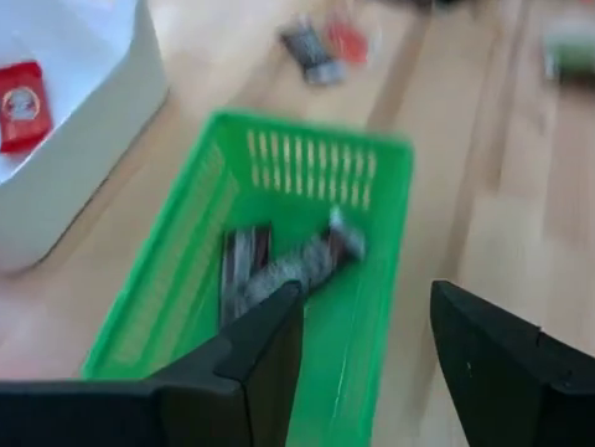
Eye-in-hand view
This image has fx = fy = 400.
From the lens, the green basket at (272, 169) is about 24.3 cm away.
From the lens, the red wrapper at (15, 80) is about 29.1 cm away.
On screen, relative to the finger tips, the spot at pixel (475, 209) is higher.
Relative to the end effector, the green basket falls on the left.
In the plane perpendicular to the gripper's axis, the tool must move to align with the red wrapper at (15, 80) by 24.3 cm left and 5.7 cm up.
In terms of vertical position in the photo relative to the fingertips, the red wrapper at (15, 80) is further up.
